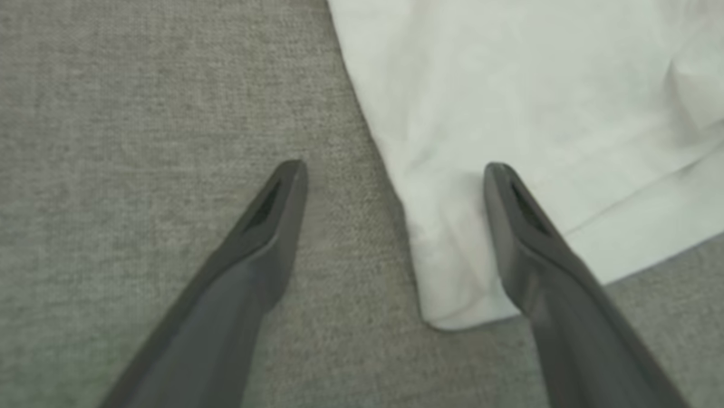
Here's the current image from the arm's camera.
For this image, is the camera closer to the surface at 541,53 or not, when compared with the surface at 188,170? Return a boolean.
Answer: False
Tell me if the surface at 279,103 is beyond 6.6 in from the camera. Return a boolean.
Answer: False
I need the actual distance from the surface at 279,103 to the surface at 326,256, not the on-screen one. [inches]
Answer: About 1.5 in.
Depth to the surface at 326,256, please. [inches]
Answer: About 3.7 in.
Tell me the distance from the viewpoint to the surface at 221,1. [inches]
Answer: About 4.4 in.
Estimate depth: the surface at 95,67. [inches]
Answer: About 3.8 in.
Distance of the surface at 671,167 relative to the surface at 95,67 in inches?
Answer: About 5.7 in.
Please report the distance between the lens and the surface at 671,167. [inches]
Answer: About 4.5 in.
